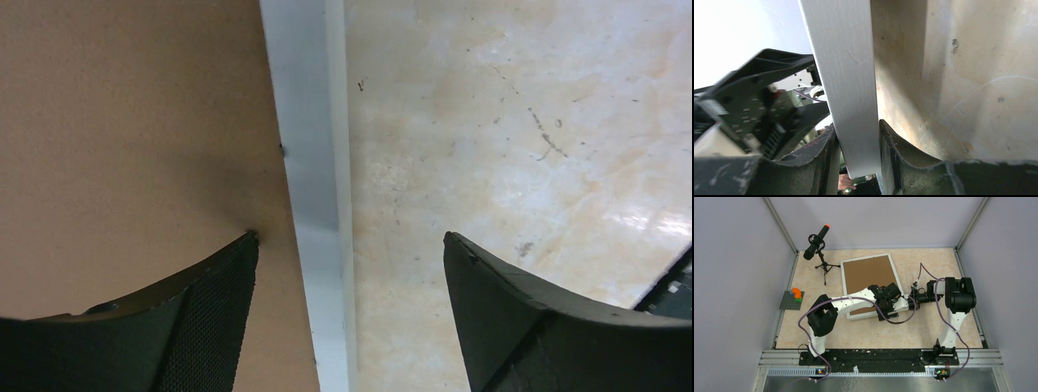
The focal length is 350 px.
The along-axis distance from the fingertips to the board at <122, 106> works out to 5.3 centimeters.
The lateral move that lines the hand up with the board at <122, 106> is 10.5 centimeters left.
